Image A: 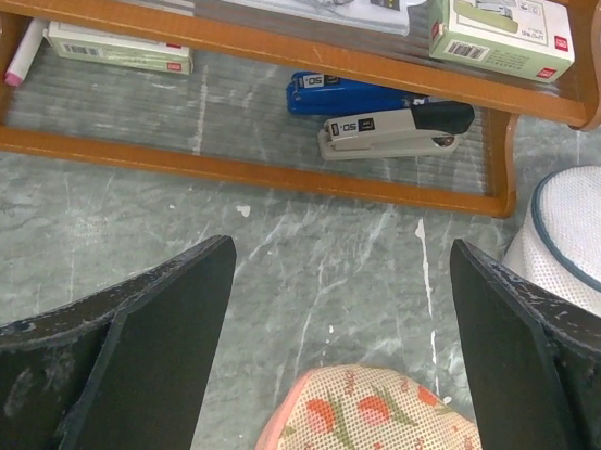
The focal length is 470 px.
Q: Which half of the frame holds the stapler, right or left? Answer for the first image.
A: right
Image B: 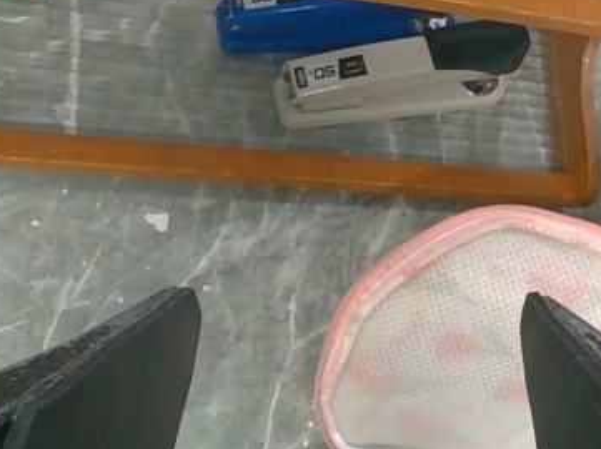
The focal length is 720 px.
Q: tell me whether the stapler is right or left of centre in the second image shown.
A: right
